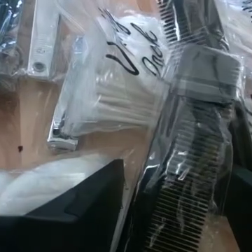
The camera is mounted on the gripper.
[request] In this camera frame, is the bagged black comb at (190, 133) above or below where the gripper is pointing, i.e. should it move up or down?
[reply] up
